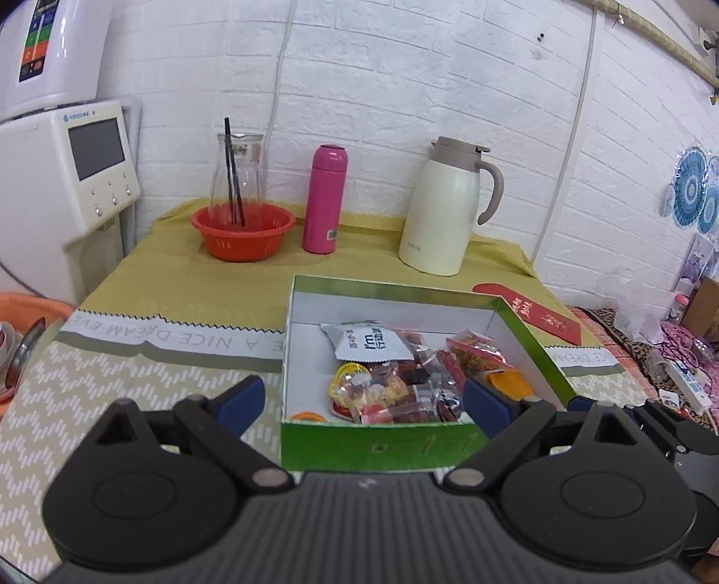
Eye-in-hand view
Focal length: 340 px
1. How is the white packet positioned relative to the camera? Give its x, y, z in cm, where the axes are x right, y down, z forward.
(-0.1, 4.7, 34.2)
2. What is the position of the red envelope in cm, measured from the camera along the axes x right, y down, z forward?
(30.9, 2.6, 57.3)
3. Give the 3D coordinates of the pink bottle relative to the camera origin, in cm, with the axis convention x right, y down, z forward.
(-8.1, -17.3, 56.8)
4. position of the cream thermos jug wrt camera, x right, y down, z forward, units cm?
(13.5, -16.4, 57.6)
